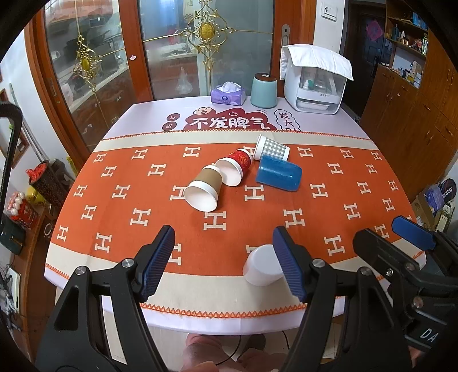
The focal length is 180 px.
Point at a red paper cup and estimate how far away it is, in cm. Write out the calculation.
Position in the image: (234, 166)
Endpoints: (229, 154), (242, 178)
Size in the image = sqrt((242 - 229)^2 + (178 - 154)^2) = 27 px
True size: about 6.3 cm
Distance = focal length * true size / size in the image = 180 * 6.3 / 27 = 42.0 cm
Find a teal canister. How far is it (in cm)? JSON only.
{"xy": [263, 88], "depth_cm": 64.0}
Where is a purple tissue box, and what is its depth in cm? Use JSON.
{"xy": [236, 98], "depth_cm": 69.9}
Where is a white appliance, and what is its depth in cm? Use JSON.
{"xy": [315, 74], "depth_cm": 57.5}
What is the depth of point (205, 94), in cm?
85.2
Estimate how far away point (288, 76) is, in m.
0.66
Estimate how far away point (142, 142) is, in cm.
56.5
